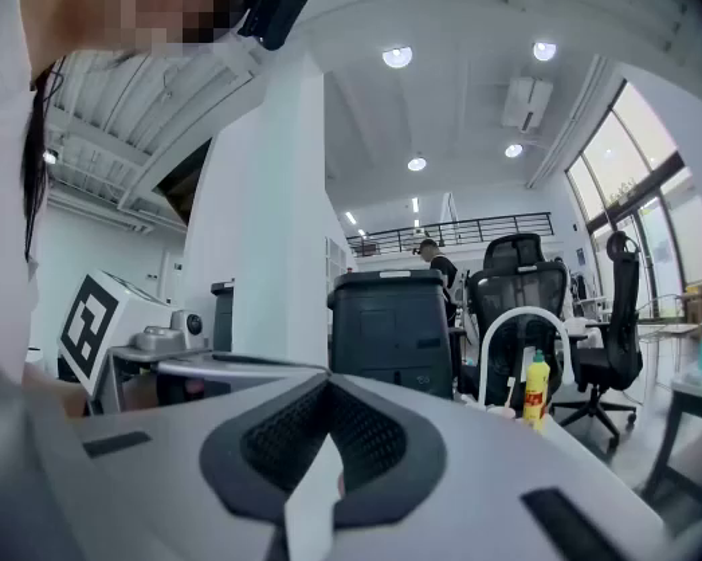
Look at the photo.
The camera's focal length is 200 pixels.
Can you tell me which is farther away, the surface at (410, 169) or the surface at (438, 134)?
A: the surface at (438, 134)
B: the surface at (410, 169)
B
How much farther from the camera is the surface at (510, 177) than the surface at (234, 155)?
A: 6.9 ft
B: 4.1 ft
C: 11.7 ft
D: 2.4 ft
C
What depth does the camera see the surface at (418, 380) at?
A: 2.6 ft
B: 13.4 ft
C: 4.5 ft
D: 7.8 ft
A
